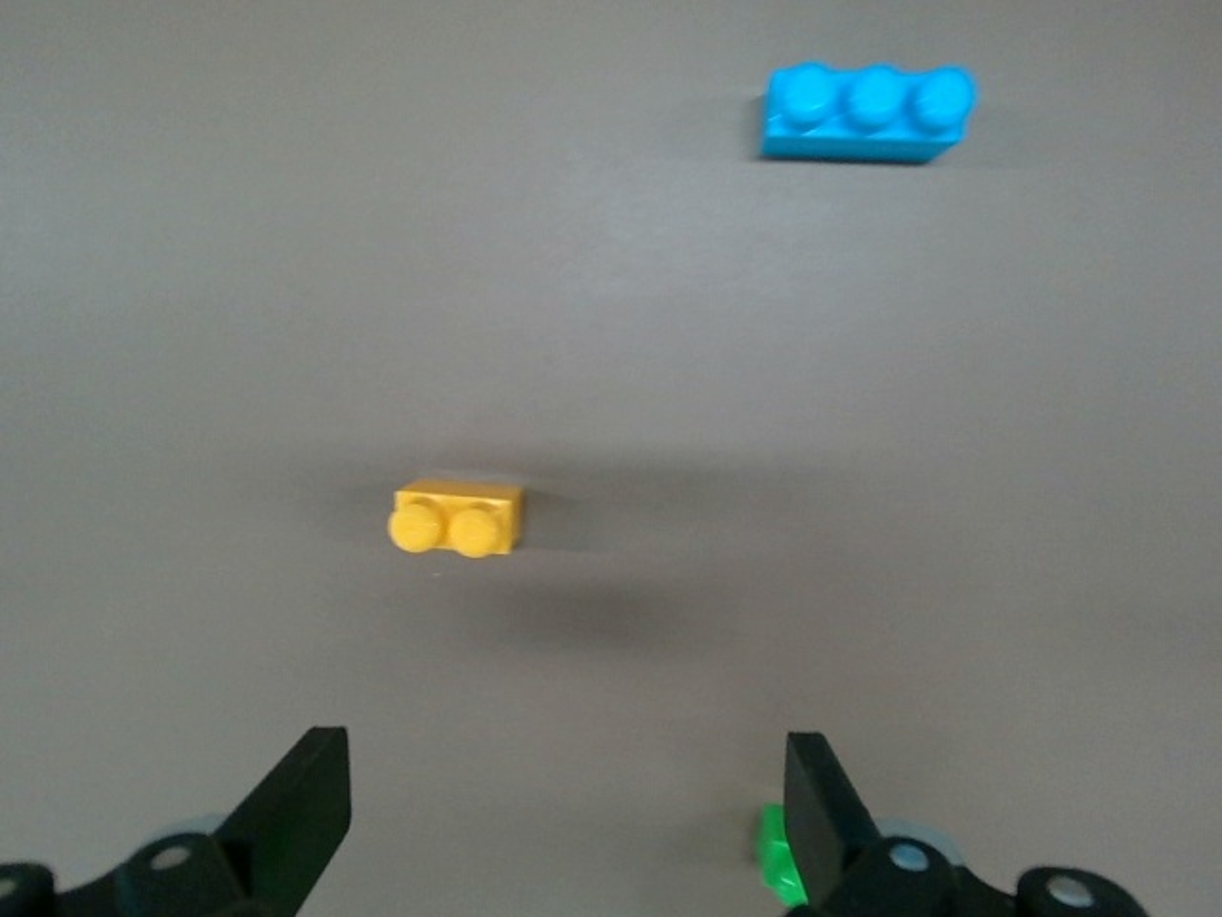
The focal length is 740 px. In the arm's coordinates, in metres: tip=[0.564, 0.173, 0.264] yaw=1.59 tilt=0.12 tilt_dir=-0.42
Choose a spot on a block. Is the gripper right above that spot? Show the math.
Block: at (875, 113)
Going straight down, the gripper lands at: (622, 482)
Error right in the picture ≈ 0.124 m
Error up in the picture ≈ 0.186 m
Picture right, in the arm's axes = (cos(yaw), sin(yaw)) = (cos(1.59), sin(1.59)) = (-0.019, 1.000)
Picture up, in the arm's axes = (-sin(yaw), cos(yaw)) = (-1.000, -0.019)
Move = error right · picture right + error up · picture up = 0.124 · (-0.019, 1.000) + 0.186 · (-1.000, -0.019) = (-0.188, 0.120) m
New position = tip + move = (0.564, 0.173) + (-0.188, 0.120) = (0.376, 0.293) m
Distance to move = √((-0.188)² + 0.120²) = 0.223 m
Lined up (within 0.02 m)? 0.223 ≥ 0.02, so no
